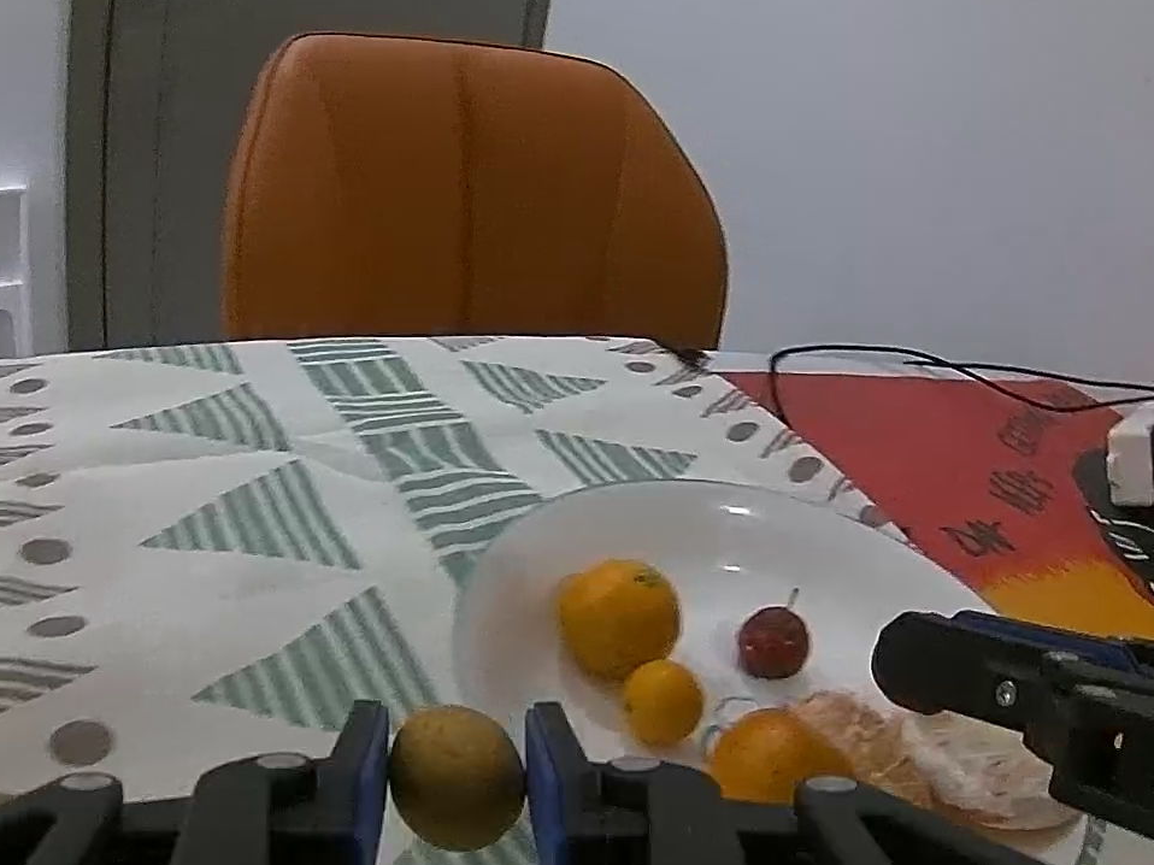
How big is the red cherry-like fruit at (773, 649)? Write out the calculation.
Actual span ≈ 2.5 cm
Edge pixels: (773, 606), (773, 680)
Span in pixels = 680 − 606 = 74 px
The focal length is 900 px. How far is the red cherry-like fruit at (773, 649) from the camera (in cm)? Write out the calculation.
Depth = focal length × actual span / span in pixels = 900 × 2.5 / 74 = 30.4 cm
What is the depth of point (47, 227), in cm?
143.0
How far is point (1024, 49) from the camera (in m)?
0.708
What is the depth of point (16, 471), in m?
0.335
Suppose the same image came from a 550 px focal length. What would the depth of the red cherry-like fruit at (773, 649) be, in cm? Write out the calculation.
Depth = focal length × actual span / span in pixels = 550 × 2.5 / 74 = 18.6 cm
